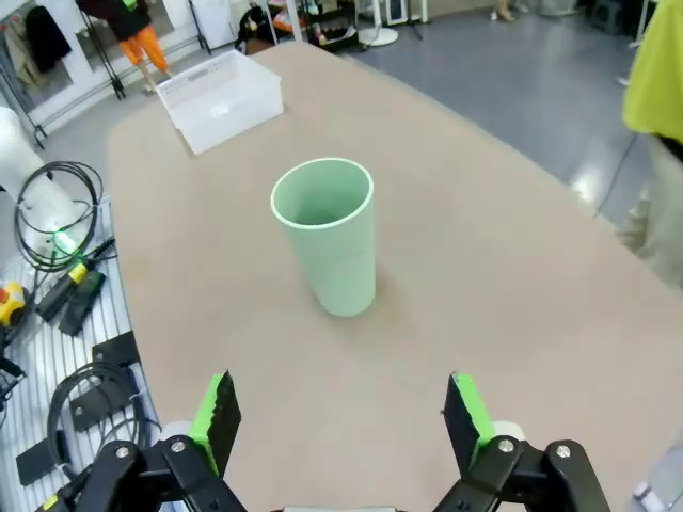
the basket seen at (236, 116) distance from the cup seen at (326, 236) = 18.1 inches
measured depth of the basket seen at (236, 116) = 25.4 inches
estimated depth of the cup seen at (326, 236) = 12.0 inches
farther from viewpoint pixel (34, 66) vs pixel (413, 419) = pixel (34, 66)
